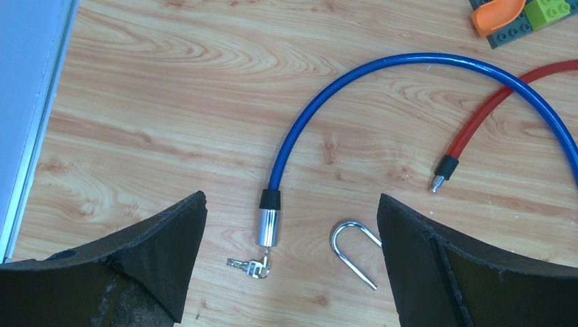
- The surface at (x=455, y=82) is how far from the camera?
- 35.5 centimetres
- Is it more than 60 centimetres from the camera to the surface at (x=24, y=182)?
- nope
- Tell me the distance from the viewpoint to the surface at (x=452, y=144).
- 34.9 centimetres
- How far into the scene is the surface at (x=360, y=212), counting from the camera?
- 33.9 centimetres
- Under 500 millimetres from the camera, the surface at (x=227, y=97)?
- yep
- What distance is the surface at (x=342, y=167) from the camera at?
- 34.2 centimetres
